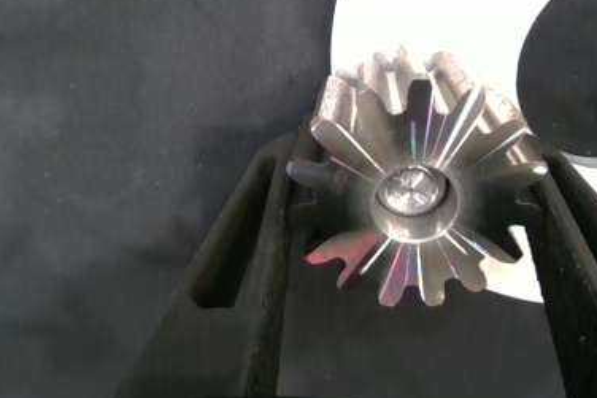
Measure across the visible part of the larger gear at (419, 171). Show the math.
Physical size ≈ 4.4 cm
Opposite edges: (374, 275), (463, 72)
Size in pixels = √((463 − 374)² + (275 − 72)²) = 222 px
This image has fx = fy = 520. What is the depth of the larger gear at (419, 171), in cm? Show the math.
Distance from the camera = focal length × physical size ÷ size in pixels = 520 × 4.4 ÷ 222 = 10.3 cm
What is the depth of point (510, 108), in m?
0.096
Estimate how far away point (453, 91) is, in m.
0.094
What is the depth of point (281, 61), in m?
0.131
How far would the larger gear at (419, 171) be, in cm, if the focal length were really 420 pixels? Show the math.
Distance from the camera = focal length × physical size ÷ size in pixels = 420 × 4.4 ÷ 222 = 8.3 cm
